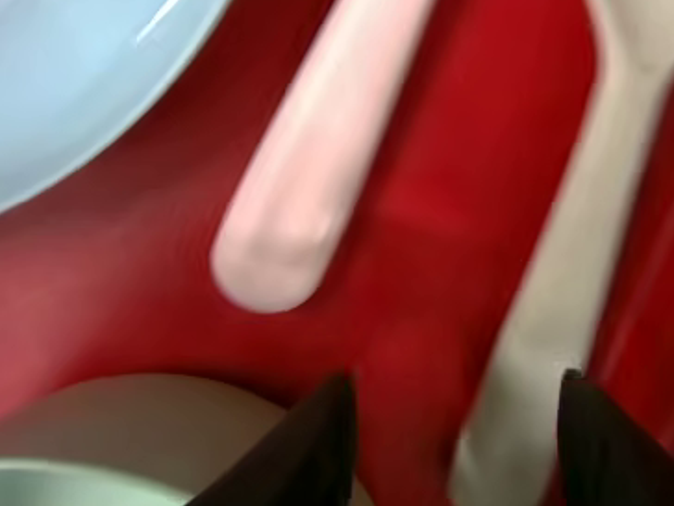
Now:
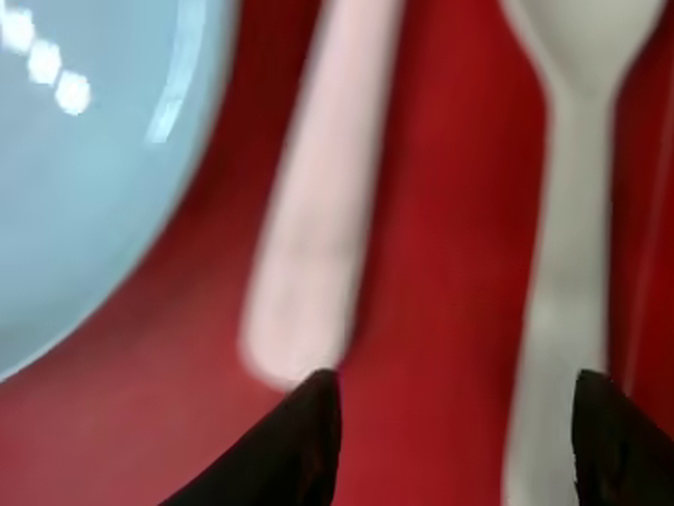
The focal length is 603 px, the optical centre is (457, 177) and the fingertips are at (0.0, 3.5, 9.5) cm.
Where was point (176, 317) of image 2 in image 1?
[148, 214]
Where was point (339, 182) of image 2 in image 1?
[350, 111]
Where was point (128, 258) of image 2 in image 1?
[103, 139]
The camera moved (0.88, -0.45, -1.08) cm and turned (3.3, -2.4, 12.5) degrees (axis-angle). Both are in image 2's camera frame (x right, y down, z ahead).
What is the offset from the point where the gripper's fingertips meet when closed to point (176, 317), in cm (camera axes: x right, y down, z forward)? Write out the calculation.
Match in image 1: (148, 214)
Lens distortion: small
Without the rotation = (148, 214) rotated by (-3.3, 2.4, -12.5) degrees = (195, 310)
Disparity in x = 195 − 176 = 19 px
Pixels from centre = 195 − 457 = -262 px
Depth = (focal length × move right − pixels from centre × move ahead) ÷ disparity = (603 × 0.88 − (-262) × (-1.08)) ÷ 19 = (530.64 − 282.96) ÷ 19 = 247.68 ÷ 19 = 13.0 cm
Right of the camera = (x − centre x) × depth ÷ focal length = (176 − 457) × 13.0 ÷ 603 = -6.1 cm
Down from the camera = (y − centre y) × depth ÷ focal length = (317 − 177) × 13.0 ÷ 603 = 3.0 cm
Offset = (right, down, depth) − fingertips = (-6.1, 3.0, 13.0) − (0.0, 3.5, 9.5) = (-6.1, -0.5, 3.5) cm
Would the fingertips close on that exact spot? no
